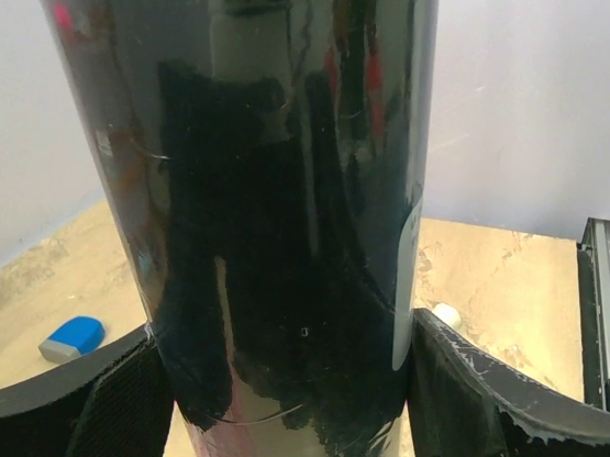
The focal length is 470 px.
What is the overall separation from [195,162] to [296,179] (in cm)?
1.5

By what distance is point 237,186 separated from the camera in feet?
0.230

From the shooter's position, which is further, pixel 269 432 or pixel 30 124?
pixel 30 124

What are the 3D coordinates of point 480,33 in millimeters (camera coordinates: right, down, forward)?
(204, -225, 539)

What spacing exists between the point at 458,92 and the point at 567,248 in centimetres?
23.7

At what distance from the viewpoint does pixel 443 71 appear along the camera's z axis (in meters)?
0.580

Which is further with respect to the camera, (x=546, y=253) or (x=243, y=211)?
(x=546, y=253)

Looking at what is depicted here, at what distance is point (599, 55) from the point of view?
49.8 cm

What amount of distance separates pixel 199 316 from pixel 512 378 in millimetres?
63

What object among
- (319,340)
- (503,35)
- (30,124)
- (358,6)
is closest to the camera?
(358,6)

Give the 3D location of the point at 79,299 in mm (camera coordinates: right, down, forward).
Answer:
(-267, 85, 571)

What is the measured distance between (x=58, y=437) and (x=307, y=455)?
54 millimetres

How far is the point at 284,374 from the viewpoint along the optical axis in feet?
0.300

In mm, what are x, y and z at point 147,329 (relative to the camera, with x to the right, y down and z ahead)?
(-41, 26, 124)

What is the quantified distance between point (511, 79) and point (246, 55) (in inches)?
22.54

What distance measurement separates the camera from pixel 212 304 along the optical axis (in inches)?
3.28

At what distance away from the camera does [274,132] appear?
66mm

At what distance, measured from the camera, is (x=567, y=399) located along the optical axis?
0.274ft

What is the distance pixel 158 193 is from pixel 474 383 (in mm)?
68

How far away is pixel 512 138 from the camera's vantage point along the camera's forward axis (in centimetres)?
58.5

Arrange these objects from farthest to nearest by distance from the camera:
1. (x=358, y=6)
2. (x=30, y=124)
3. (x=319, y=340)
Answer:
1. (x=30, y=124)
2. (x=319, y=340)
3. (x=358, y=6)

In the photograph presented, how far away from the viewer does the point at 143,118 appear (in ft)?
0.221

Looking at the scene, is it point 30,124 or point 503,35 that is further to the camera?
point 30,124
